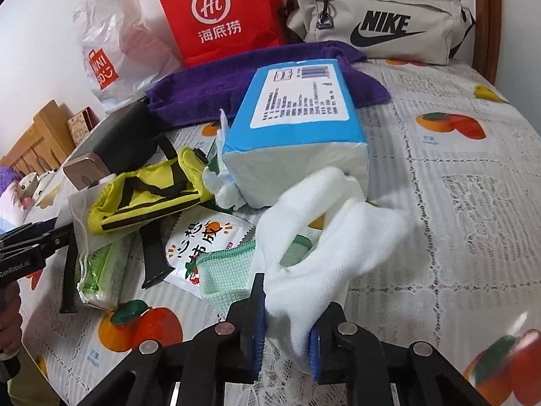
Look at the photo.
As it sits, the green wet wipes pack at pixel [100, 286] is 2.7 cm tall.
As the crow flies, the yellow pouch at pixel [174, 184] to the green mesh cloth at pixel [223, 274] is 9.0 cm.
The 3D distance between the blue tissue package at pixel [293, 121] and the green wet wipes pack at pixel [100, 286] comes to 18.1 cm.
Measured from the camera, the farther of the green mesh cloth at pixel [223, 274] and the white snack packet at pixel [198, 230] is the white snack packet.
